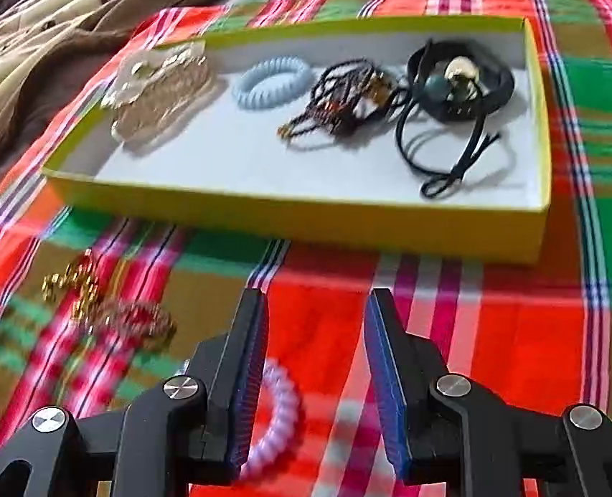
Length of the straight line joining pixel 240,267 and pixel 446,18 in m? 0.186 m
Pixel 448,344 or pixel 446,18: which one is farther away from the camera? Pixel 446,18
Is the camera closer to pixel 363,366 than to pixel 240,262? Yes
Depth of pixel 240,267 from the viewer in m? 0.198 m
